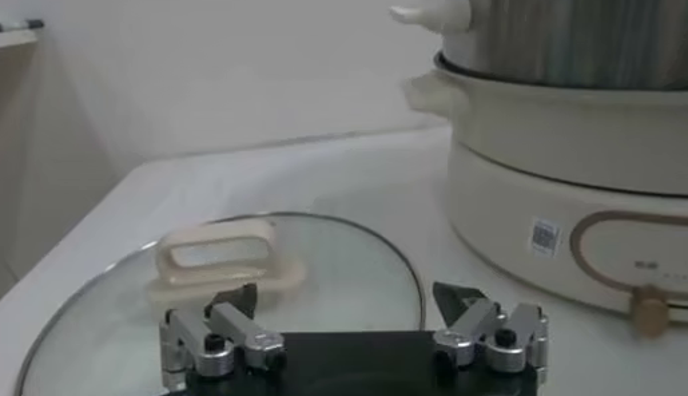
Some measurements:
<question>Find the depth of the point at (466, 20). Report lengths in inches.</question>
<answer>Maybe 11.1 in.</answer>
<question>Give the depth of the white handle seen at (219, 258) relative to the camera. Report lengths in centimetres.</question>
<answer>Maybe 34.1 cm.</answer>
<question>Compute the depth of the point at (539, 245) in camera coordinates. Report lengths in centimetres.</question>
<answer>Somewhere near 29.2 cm.</answer>
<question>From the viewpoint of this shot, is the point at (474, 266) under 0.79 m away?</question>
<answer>yes</answer>
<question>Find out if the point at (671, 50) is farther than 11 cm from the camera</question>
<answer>yes</answer>
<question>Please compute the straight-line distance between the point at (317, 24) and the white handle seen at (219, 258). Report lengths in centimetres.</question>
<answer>Around 38.7 cm, point to point.</answer>
